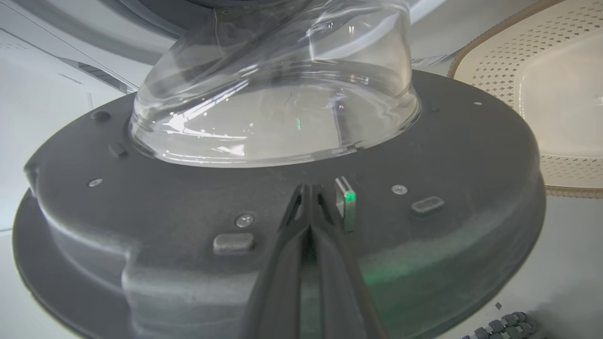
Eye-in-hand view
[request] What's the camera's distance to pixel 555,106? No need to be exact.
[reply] 0.34 m.
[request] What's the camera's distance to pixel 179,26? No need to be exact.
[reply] 0.31 m.
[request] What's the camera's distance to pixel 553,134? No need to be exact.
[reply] 0.35 m.
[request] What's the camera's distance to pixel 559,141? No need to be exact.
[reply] 0.35 m.
